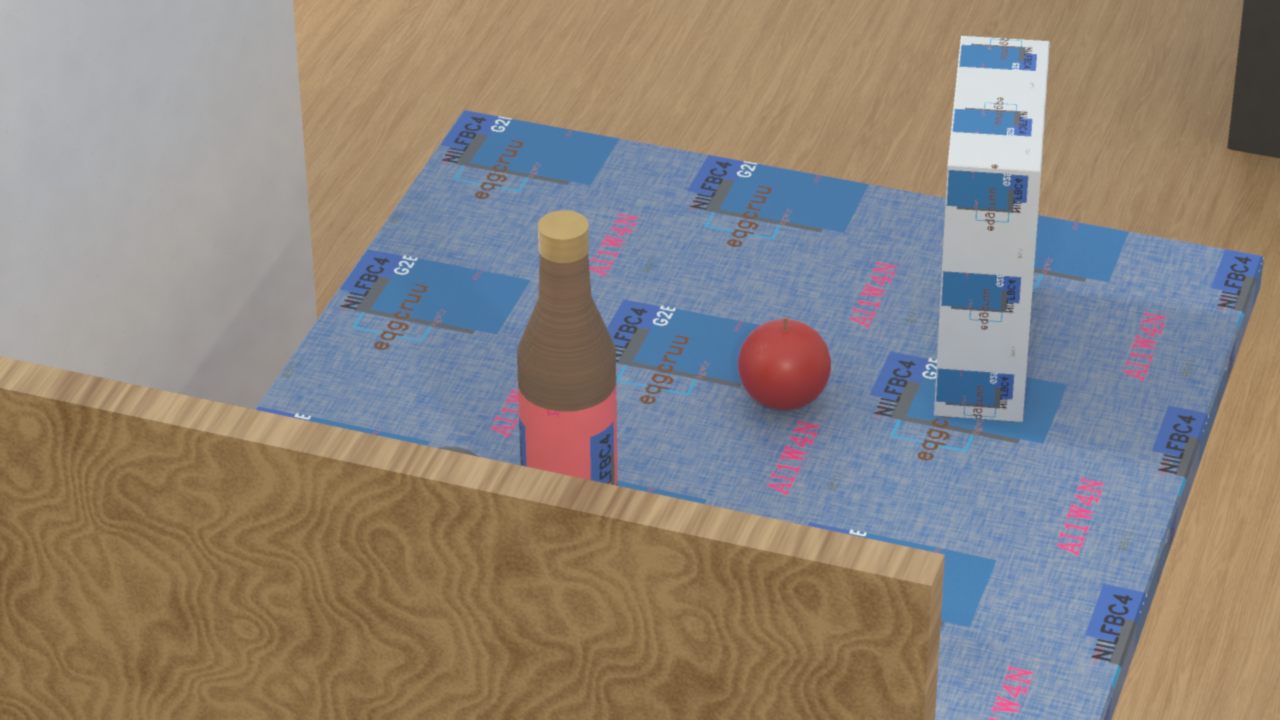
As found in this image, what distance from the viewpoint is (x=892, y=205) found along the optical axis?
98.86 inches

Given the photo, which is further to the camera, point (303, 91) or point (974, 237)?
point (303, 91)

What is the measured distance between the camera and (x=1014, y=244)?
7.307 feet

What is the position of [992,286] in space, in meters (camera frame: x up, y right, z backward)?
(0.047, 0.223, -2.249)

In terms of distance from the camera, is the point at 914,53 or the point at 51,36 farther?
the point at 914,53

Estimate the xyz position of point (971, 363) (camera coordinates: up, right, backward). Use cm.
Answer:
(-0.2, 21.4, -228.7)

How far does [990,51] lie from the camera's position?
7.555ft

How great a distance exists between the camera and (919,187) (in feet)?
13.68

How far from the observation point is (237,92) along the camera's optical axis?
2.56 meters

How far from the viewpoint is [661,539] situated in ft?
4.65

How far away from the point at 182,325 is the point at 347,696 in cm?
104.2

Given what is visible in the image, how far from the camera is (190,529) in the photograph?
150.4cm

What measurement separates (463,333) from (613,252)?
0.451 feet

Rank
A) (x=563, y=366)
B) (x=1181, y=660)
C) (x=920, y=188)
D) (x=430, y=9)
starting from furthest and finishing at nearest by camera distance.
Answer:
1. (x=430, y=9)
2. (x=920, y=188)
3. (x=1181, y=660)
4. (x=563, y=366)

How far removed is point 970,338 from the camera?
227.5 centimetres

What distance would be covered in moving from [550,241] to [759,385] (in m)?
0.27

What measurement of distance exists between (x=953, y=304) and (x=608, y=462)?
25.5 centimetres
